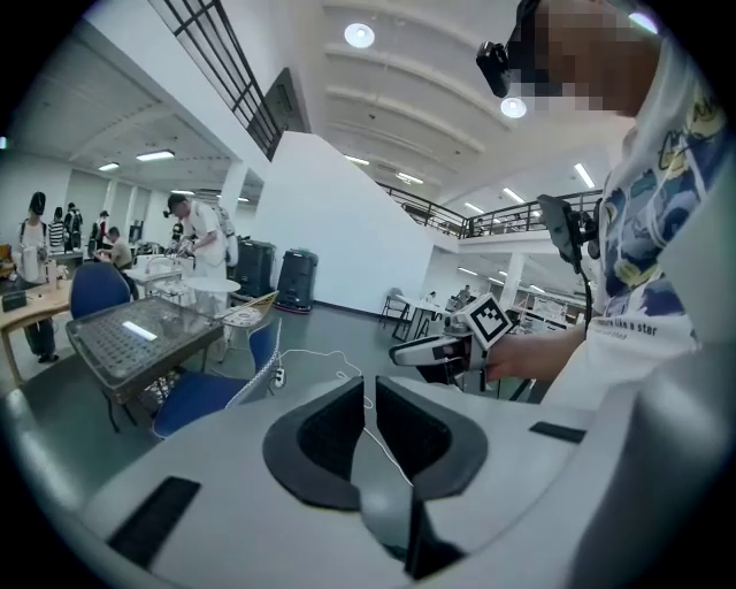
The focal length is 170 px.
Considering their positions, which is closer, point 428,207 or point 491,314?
point 491,314

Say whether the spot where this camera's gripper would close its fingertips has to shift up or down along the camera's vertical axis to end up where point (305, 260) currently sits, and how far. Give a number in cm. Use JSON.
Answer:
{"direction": "up", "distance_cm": 57.7}

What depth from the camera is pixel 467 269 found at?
6014 millimetres

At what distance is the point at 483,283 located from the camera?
6236mm

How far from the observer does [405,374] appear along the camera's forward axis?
189.6 centimetres

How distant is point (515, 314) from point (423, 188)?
6358 millimetres

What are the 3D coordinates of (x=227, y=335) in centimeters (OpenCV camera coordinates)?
(-162.1, 49.5, 160.7)

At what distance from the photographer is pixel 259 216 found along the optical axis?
312.2cm

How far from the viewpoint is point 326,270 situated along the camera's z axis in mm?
3475

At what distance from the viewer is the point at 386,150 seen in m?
5.37

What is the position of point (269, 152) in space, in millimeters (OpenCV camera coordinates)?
(-2255, -3127, 2937)

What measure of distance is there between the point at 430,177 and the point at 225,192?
705.7cm

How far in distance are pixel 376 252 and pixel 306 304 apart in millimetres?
1749

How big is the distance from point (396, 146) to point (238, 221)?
6.02 metres

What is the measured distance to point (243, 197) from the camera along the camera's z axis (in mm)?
4273

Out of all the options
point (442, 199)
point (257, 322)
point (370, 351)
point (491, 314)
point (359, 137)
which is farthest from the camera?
point (442, 199)

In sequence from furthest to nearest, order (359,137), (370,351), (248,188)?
1. (359,137)
2. (248,188)
3. (370,351)

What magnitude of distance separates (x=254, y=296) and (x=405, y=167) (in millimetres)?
6926

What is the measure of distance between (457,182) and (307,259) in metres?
6.30

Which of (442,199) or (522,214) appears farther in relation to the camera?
(442,199)

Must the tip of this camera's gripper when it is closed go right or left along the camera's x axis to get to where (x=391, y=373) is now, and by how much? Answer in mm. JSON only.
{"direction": "right", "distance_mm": 234}

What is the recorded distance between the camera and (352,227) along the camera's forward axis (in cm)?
341.2

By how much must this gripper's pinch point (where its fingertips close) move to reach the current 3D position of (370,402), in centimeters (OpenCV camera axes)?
(-0.4, 89.6, 123.3)

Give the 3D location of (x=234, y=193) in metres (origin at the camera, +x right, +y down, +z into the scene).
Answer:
(-2.306, -1.659, 2.255)

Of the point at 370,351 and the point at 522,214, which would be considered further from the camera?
the point at 522,214

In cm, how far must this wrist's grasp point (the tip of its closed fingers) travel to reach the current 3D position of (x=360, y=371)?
186.2

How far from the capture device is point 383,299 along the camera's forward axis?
3.76 metres
